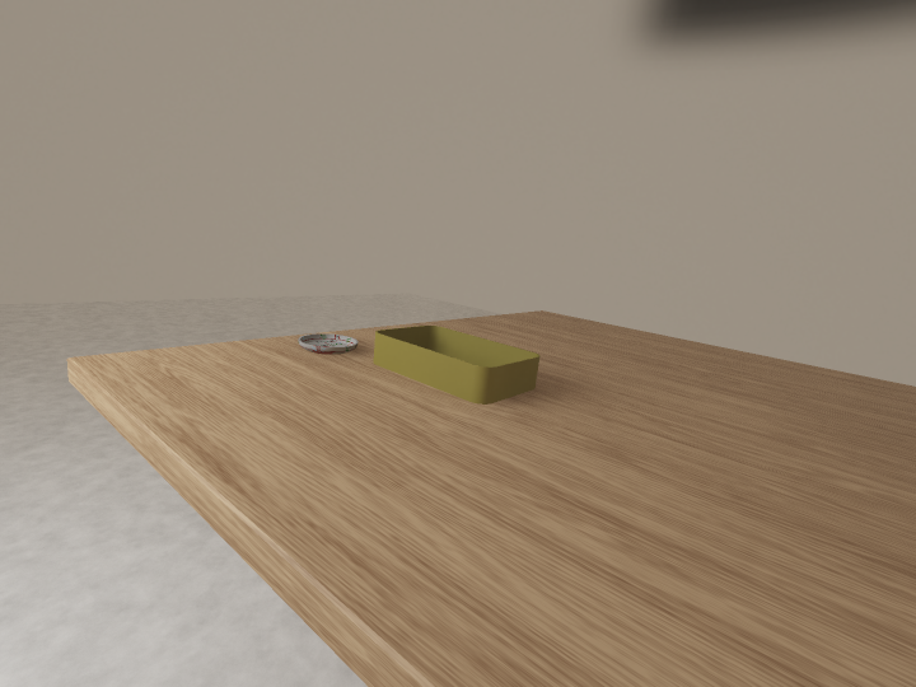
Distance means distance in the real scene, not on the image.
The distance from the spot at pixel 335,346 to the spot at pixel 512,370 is 11 inches.
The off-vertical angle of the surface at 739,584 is 90°.
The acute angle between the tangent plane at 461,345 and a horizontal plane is 90°.
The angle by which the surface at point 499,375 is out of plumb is 0°.
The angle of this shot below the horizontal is 13°.
